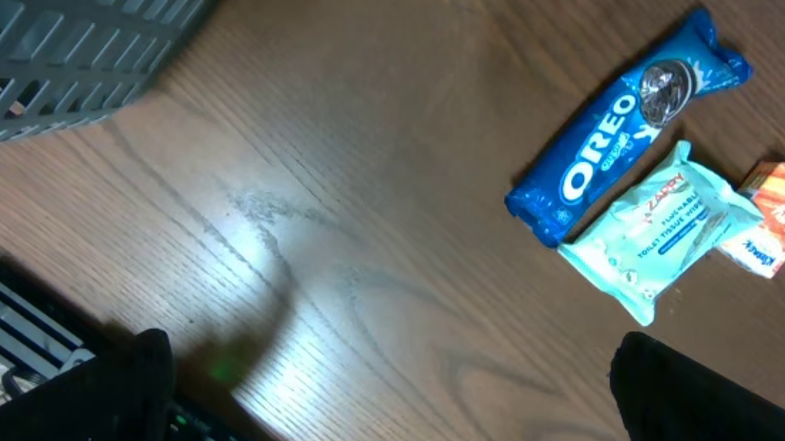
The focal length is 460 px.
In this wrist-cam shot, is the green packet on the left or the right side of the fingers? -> right
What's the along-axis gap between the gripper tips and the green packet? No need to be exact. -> 8 inches
